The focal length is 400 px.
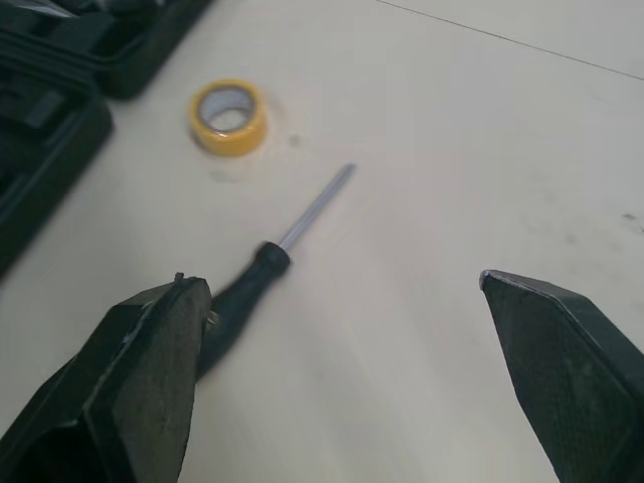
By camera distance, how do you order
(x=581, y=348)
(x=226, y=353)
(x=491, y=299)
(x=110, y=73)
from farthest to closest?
1. (x=110, y=73)
2. (x=226, y=353)
3. (x=491, y=299)
4. (x=581, y=348)

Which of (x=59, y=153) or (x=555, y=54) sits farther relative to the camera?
(x=555, y=54)

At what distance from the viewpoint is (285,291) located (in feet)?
0.697

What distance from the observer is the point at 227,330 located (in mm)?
194

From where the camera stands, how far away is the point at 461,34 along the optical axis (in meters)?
0.289

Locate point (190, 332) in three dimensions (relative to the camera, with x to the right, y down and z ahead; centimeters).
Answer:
(-2.9, 1.9, 8.5)

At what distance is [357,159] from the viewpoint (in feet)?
0.809

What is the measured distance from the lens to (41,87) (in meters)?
0.246

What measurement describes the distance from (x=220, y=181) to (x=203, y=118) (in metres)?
0.043

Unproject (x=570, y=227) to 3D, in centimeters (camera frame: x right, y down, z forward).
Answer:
(14.3, -0.9, 22.7)

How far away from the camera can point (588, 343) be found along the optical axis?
63 millimetres

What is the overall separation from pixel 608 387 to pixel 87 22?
0.336 m

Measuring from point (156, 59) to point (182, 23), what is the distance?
3.7cm

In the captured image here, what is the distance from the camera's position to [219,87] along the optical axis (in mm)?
251

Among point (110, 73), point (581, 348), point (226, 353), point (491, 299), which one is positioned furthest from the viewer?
point (110, 73)

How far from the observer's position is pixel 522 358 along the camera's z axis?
8.2 centimetres

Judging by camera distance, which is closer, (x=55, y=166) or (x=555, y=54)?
(x=55, y=166)

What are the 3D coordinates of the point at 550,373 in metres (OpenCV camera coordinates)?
(0.042, 0.024, 0.072)

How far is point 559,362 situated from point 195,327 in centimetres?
7.4

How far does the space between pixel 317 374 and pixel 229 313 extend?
0.053 metres

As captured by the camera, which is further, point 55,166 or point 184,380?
point 55,166

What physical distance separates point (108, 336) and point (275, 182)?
0.602 ft

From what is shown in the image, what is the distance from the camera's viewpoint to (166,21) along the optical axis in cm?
26.4
